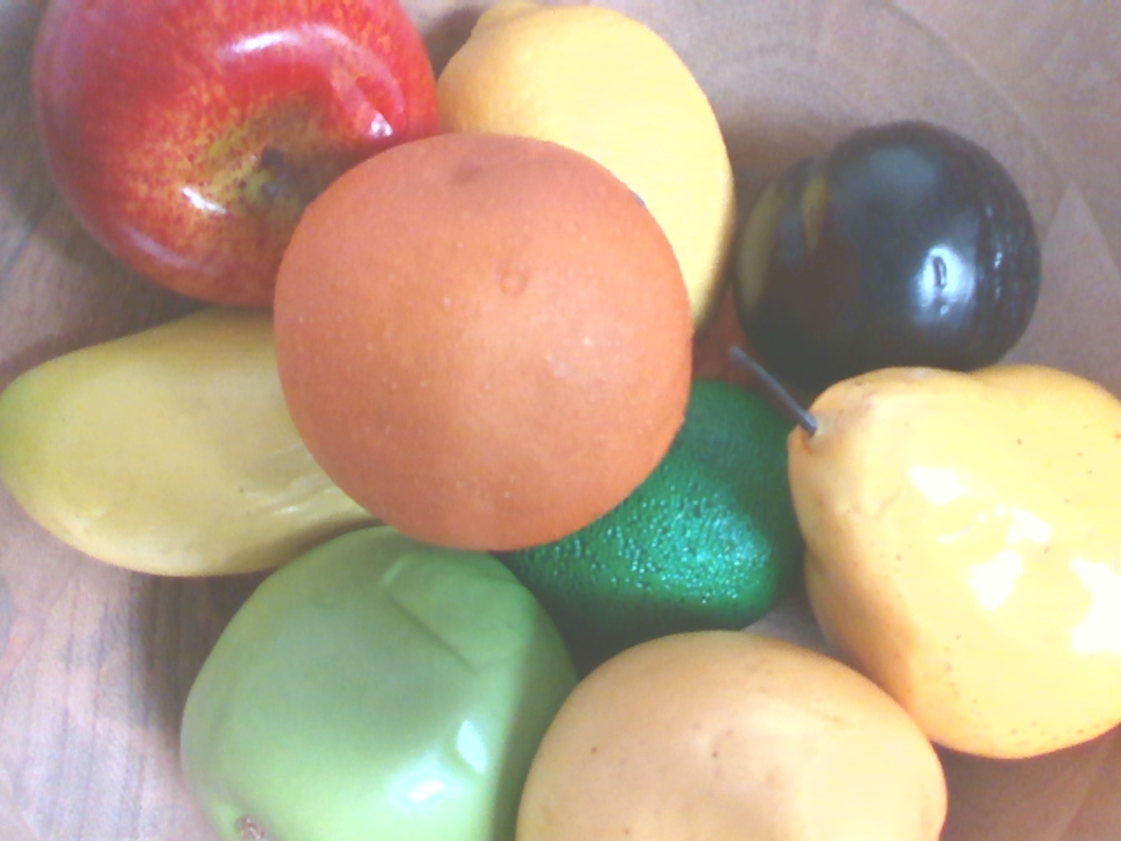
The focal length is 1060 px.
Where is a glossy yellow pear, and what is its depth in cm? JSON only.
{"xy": [974, 559], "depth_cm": 19.0}
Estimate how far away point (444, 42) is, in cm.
24.0
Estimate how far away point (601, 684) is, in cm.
20.3
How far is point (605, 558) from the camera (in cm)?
21.9
